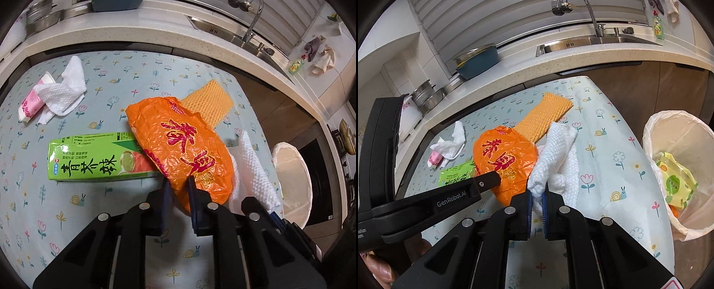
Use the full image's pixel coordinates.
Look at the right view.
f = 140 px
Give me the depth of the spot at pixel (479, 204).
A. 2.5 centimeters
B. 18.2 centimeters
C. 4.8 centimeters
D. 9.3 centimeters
B. 18.2 centimeters
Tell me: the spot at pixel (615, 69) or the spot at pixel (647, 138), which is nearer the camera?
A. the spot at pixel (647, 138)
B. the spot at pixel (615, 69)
A. the spot at pixel (647, 138)
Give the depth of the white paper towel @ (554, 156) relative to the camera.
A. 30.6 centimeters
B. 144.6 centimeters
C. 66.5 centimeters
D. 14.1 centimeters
D. 14.1 centimeters
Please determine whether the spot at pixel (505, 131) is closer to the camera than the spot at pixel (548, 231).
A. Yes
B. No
B. No
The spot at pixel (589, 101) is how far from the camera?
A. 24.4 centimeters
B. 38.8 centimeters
A. 24.4 centimeters
